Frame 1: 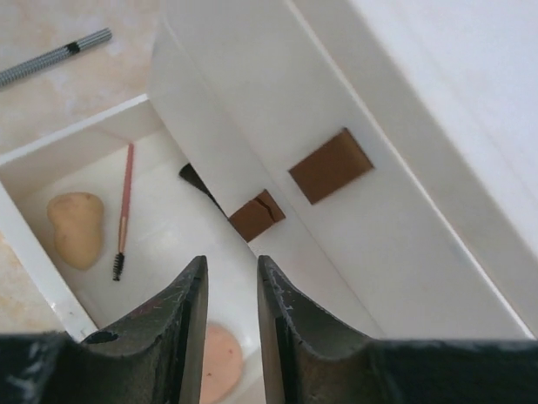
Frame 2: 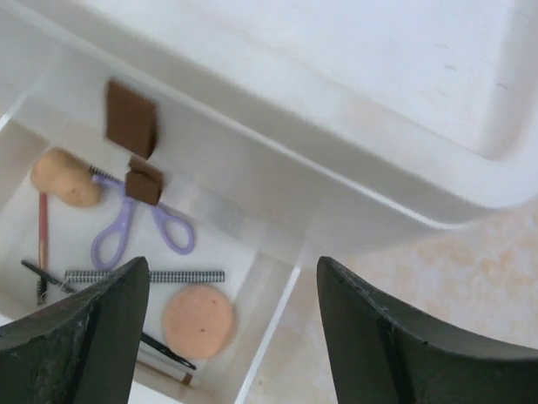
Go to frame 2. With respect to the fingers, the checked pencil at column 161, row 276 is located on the left.
